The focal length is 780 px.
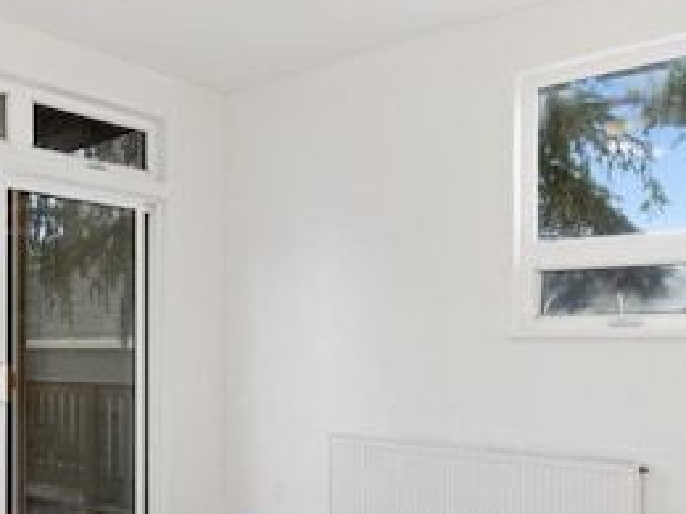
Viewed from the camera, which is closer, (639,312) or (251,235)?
(639,312)

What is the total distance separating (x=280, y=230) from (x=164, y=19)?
4.58 ft

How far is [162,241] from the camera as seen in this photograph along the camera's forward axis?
455 centimetres

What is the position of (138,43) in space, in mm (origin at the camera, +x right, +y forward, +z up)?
(-1088, 4137, 1105)

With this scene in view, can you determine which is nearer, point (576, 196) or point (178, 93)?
point (576, 196)

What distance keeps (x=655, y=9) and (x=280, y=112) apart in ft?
6.62

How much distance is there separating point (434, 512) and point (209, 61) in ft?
8.91

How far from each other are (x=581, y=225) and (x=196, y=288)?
2210 millimetres

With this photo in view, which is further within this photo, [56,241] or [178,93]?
[178,93]

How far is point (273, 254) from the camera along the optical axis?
473cm

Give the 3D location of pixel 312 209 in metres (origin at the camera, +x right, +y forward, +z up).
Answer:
(-0.20, 4.60, 0.26)

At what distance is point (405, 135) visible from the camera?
4.29 metres

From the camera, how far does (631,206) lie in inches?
147

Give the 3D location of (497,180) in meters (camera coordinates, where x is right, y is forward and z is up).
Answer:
(0.71, 3.99, 0.35)

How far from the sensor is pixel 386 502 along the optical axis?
13.2 feet

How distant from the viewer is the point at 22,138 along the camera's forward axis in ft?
12.5

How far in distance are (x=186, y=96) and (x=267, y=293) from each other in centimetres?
129

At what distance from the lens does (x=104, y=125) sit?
4.34 metres

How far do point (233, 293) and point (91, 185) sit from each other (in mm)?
1178

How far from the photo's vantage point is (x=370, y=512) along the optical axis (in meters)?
4.08

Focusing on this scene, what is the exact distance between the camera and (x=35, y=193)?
3.89 meters
